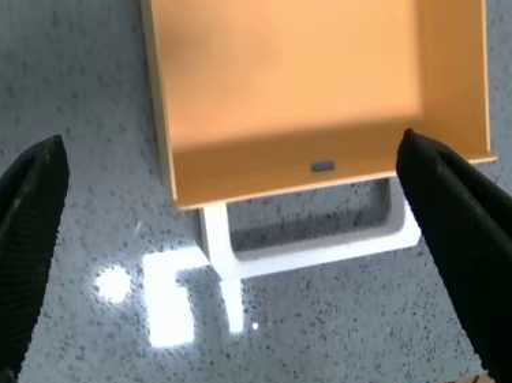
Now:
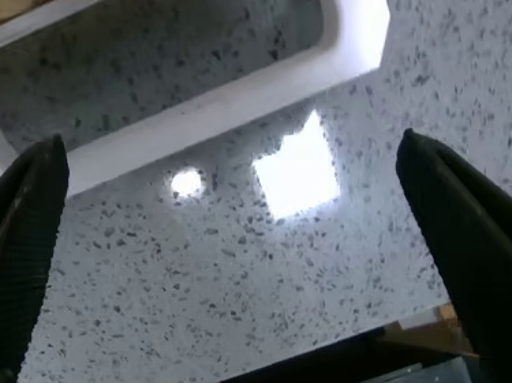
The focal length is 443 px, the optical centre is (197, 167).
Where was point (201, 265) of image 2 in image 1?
[286, 335]
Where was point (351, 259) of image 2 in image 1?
[368, 350]
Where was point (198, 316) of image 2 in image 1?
[274, 371]
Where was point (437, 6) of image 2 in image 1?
hidden
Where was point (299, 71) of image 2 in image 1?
[381, 238]
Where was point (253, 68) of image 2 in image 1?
[344, 228]
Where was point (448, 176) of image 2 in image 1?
on the gripper
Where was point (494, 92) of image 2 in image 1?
hidden
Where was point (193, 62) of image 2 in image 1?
[316, 217]
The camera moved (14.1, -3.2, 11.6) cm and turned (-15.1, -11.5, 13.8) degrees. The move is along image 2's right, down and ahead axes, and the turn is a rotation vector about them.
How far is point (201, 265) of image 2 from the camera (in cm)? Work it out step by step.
Same point in image 1: (286, 335)
Lens distortion: small
With the camera's turn undone = (286, 335) rotated by (15.1, 11.5, -13.8) degrees = (400, 182)
Shift in x = 400 - 201 = 199 px
Pixels from centre = 400 - 197 = 203 px
Depth = (focal length × move right - pixels from centre × move ahead) / shift = (443 × 14.1 - 203 × 11.6) / 199 = (6246.3 - 2354.8) / 199 = 3891.5 / 199 = 19.6 cm
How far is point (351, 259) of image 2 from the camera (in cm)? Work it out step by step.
Same point in image 1: (368, 350)
Lens distortion: small
With the camera's turn undone = (368, 350) rotated by (15.1, 11.5, -13.8) degrees = (493, 179)
Shift in x = 493 - 351 = 142 px
Pixels from centre = 493 - 197 = 296 px
Depth = (focal length × move right - pixels from centre × move ahead) / shift = (443 × 14.1 - 296 × 11.6) / 142 = (6246.3 - 3433.6) / 142 = 2812.7 / 142 = 19.8 cm
